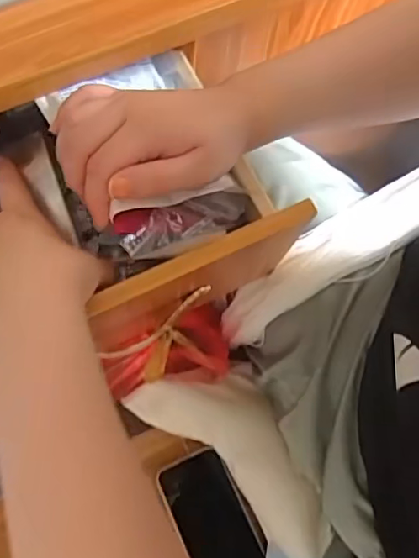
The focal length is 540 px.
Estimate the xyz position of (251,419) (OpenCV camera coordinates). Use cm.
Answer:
(3.5, 13.1, 53.4)

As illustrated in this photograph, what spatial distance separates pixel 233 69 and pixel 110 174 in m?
0.231

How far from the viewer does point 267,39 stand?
1.551 ft

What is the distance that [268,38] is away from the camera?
0.471 meters

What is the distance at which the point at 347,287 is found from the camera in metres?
0.486

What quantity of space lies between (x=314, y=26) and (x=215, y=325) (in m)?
0.308

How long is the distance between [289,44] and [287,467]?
1.280ft

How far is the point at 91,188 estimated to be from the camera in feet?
1.059

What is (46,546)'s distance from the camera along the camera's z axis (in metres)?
0.244

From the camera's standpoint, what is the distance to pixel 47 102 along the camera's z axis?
35.9cm

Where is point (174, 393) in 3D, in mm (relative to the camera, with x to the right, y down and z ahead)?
(-38, 110, 537)

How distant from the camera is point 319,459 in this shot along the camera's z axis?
488 mm

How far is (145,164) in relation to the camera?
0.315 m

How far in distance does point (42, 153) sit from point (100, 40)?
0.306 feet

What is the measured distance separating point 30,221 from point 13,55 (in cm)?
12.6

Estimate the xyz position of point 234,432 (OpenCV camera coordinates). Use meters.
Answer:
(0.019, 0.142, 0.531)

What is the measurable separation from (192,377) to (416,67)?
341 millimetres

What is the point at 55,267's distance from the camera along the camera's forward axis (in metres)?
0.300
